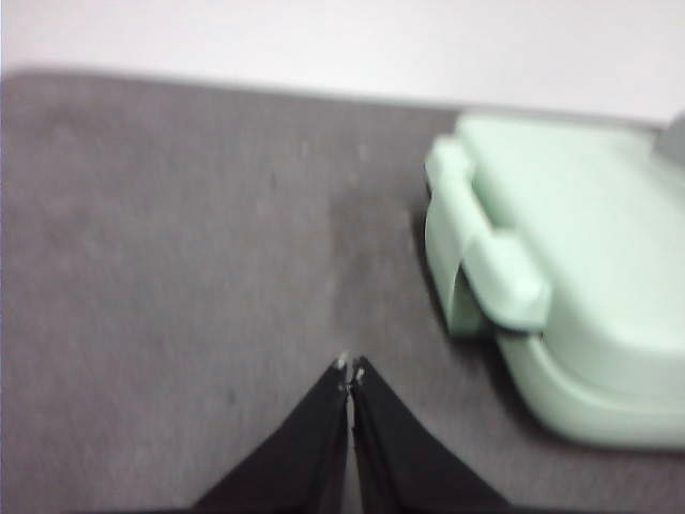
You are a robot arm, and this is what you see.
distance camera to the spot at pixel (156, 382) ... 24.8 centimetres
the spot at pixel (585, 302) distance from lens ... 20.7 centimetres
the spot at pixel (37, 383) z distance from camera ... 24.0 centimetres
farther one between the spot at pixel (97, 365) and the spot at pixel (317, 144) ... The spot at pixel (317, 144)
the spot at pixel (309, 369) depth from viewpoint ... 26.6 centimetres
